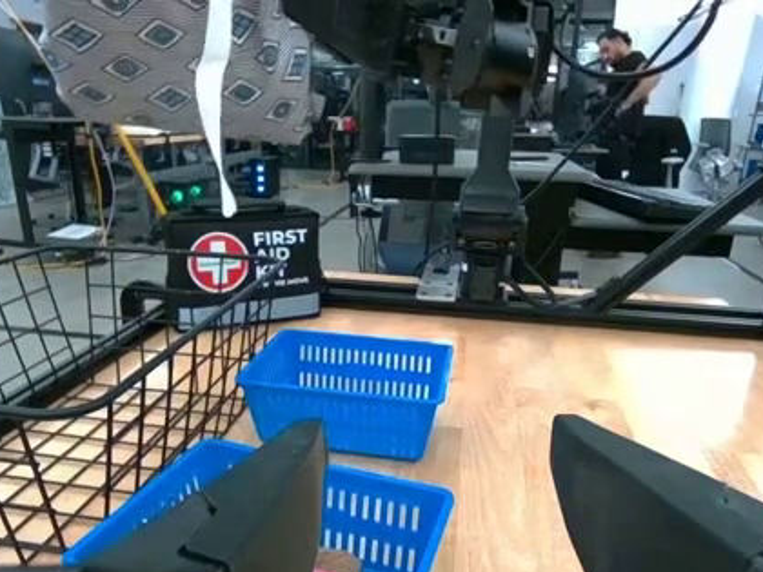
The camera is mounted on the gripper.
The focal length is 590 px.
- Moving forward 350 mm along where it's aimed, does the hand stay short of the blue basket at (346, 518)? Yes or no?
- No
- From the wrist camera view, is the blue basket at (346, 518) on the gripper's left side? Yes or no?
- Yes
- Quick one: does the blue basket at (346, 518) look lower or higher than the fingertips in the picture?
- Lower
